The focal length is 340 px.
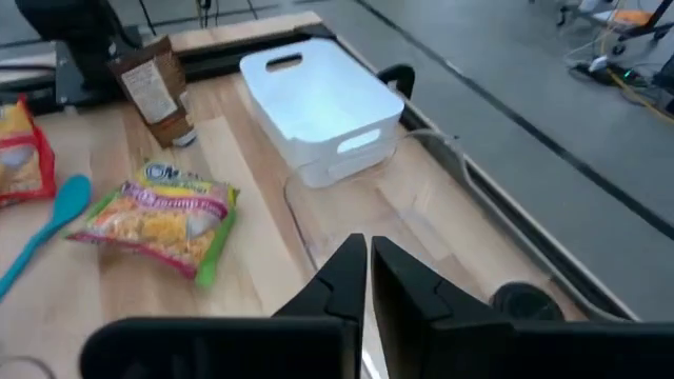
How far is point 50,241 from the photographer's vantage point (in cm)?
35.1

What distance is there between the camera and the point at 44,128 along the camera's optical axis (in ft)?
1.51

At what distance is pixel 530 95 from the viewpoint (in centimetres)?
218.4

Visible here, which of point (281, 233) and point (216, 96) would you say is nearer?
point (281, 233)

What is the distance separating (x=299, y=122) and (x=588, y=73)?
8.729 ft

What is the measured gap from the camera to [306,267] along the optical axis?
1.136 ft

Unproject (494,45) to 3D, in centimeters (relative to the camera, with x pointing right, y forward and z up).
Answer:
(121.8, 262.2, 112.0)

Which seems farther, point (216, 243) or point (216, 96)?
point (216, 96)

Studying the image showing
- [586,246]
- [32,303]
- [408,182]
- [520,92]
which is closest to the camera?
[32,303]

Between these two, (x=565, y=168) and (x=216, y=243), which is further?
(x=565, y=168)

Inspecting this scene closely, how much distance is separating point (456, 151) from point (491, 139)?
5.271 ft

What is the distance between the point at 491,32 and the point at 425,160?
287.6 centimetres

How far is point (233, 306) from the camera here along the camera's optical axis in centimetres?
31.6

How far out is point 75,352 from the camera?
28.4cm

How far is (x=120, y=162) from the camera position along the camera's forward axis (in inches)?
16.83

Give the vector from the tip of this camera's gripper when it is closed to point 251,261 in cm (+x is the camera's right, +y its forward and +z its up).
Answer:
(-9.7, 23.9, -5.3)

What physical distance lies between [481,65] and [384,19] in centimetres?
95.5

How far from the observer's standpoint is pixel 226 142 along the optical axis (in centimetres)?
46.0

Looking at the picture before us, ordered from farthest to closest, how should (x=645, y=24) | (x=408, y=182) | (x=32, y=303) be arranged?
(x=645, y=24), (x=408, y=182), (x=32, y=303)

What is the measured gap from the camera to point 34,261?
1.100ft

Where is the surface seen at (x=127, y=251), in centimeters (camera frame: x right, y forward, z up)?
(-21.5, 35.0, -6.2)

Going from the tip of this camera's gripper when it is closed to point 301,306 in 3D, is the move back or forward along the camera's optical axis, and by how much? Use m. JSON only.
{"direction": "back", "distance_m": 0.048}

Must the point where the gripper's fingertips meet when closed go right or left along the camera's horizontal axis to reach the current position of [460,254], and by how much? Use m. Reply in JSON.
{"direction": "right", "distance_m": 0.122}

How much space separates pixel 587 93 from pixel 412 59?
1.16m

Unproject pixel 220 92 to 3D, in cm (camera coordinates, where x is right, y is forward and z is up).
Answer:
(-18.1, 53.6, 15.5)

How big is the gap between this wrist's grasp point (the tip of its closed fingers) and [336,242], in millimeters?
260

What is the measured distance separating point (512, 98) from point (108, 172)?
229.1cm
